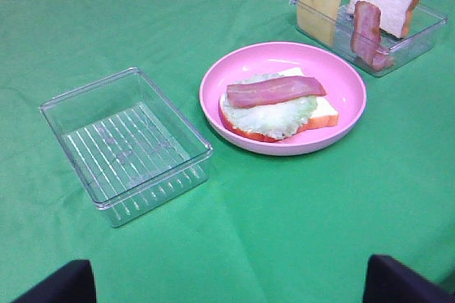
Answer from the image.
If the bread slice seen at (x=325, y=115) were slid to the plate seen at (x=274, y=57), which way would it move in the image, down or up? Up.
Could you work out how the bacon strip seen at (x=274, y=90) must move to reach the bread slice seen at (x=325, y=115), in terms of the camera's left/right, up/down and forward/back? Right: 6.0 cm, down: 3.5 cm, back: 2.0 cm.
